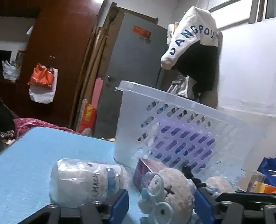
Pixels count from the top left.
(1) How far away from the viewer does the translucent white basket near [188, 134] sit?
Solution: About 308 mm
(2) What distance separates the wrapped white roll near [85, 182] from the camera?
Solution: About 160 mm
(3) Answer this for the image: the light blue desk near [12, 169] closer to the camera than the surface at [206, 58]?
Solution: Yes
